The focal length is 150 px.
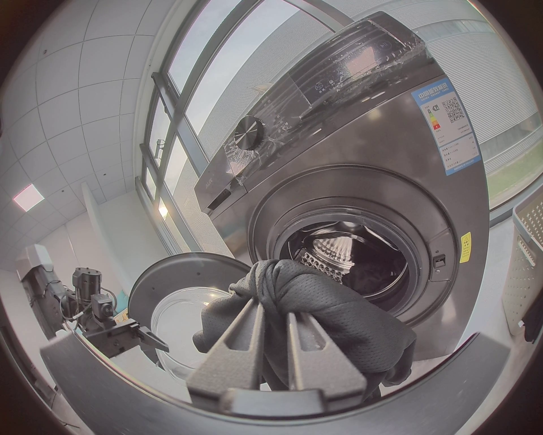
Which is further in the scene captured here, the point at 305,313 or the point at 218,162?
the point at 218,162

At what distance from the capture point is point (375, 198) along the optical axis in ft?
0.607

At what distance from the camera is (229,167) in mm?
294

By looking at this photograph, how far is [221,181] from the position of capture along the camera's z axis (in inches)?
12.72

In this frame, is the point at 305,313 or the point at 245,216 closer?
the point at 305,313

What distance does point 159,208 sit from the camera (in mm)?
3040

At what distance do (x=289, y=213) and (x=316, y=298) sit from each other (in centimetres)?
21.7

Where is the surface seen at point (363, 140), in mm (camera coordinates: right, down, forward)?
(117, -99, 156)

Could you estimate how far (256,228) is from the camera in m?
0.343

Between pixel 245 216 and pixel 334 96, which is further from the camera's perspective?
pixel 245 216

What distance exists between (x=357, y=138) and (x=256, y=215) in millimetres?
238

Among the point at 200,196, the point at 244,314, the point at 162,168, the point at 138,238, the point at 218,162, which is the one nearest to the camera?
the point at 244,314

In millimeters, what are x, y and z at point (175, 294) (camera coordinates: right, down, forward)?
(-243, 196, 303)

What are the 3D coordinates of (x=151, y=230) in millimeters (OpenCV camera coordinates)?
(-3012, 340, 3038)

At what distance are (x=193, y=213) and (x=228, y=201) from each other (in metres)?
1.992

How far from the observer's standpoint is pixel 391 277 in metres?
0.346

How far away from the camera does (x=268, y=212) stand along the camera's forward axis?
304 millimetres

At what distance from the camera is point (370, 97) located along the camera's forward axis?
125mm

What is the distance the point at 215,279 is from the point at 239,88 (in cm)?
124.8

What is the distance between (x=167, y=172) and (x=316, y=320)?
283.8cm

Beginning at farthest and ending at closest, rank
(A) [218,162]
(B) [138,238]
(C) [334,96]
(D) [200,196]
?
(B) [138,238]
(D) [200,196]
(A) [218,162]
(C) [334,96]

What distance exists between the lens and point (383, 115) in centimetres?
12.9

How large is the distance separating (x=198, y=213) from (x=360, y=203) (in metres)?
2.067
